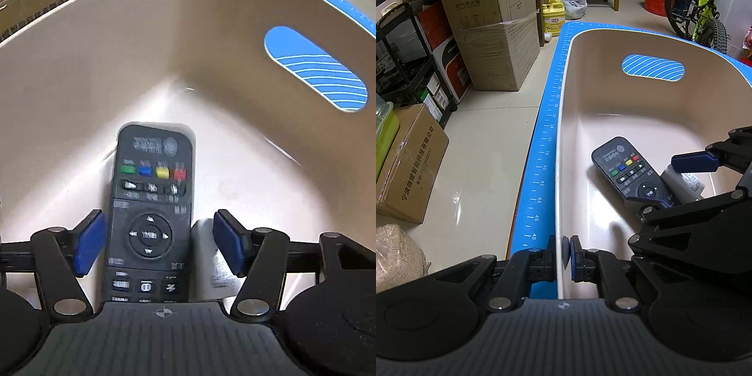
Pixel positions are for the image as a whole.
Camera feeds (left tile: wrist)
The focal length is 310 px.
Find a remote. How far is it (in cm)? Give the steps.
Position in the image: (150, 207)
Opposite edges: (107, 210), (191, 218)
Size in the image = sqrt((191 - 107)**2 + (218 - 210)**2) = 84 px
True size ~ 5.1 cm
Distance = focal length * true size / size in the image = 310 * 5.1 / 84 = 18.8 cm
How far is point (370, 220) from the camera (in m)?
0.173
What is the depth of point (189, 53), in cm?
23.0
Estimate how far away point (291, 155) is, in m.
0.236
